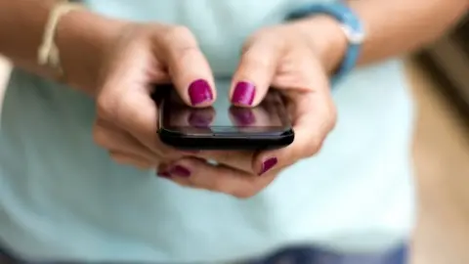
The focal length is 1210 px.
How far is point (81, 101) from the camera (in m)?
0.73
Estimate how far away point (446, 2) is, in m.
0.77
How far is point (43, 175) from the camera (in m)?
0.74
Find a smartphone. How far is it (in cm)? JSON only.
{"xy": [223, 123], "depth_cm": 62.1}
